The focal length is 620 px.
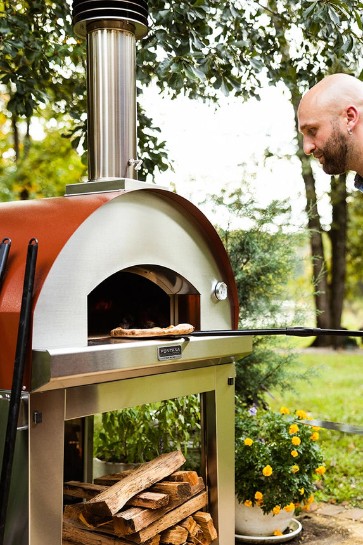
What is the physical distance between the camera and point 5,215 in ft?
7.84

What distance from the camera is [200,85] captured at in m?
3.93

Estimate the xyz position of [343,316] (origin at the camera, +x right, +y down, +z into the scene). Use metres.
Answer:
(5.46, 1.49, 20.49)

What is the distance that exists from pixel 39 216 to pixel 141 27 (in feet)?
3.81

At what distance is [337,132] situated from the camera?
2.16 m

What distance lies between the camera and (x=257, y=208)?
4.52 m

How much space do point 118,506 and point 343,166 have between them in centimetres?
157

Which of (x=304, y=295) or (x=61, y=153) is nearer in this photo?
(x=304, y=295)

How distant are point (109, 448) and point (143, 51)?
2295 mm

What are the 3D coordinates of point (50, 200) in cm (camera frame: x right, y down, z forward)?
(-51, -28, 245)

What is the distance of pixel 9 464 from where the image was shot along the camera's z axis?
1866 mm

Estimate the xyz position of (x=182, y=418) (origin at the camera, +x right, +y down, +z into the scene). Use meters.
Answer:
(0.01, 0.87, 3.65)

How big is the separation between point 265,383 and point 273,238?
108 cm

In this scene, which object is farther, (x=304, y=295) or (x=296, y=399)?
(x=296, y=399)

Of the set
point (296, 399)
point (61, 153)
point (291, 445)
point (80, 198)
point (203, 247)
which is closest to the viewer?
point (80, 198)

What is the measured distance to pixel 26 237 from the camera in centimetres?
216

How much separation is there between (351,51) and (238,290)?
1784 millimetres

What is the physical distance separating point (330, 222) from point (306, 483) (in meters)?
9.76

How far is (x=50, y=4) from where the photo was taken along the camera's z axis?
452 centimetres

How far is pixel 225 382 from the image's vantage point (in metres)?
2.88

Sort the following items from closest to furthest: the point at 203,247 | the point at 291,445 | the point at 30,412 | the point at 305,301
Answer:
the point at 30,412, the point at 203,247, the point at 291,445, the point at 305,301

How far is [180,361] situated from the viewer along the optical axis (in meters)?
2.50
